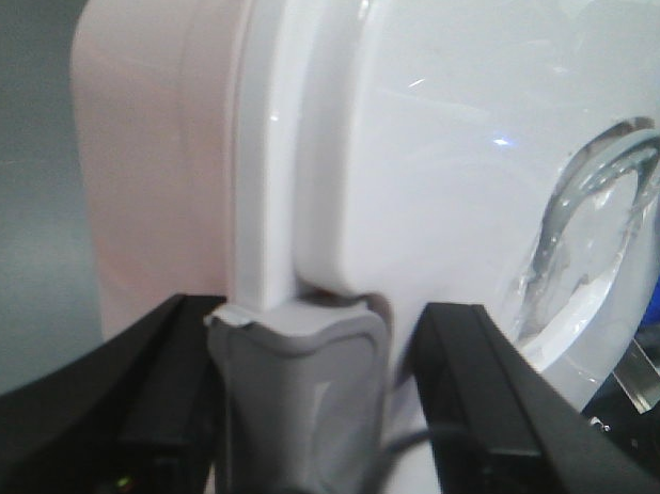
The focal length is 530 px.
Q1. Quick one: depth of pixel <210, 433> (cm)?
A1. Around 9.2 centimetres

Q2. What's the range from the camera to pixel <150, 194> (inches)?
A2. Around 4.1 inches

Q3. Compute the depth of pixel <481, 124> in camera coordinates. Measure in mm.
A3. Around 114 millimetres

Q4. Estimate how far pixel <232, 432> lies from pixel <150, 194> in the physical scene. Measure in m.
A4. Around 0.048 metres

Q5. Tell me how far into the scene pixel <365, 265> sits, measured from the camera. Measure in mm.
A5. Around 95 millimetres

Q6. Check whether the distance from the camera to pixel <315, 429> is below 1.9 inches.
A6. Nope

